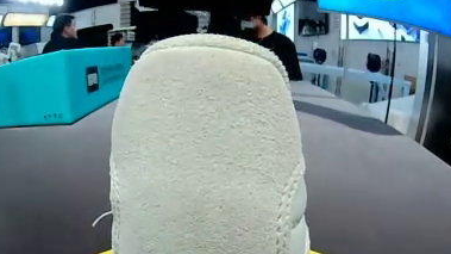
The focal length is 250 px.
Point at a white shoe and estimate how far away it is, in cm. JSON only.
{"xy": [208, 163], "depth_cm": 6.9}
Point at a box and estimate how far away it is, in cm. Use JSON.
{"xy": [55, 88], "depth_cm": 38.9}
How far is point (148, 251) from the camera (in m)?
0.069
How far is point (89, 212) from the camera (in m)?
0.187
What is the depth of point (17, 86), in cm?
38.4
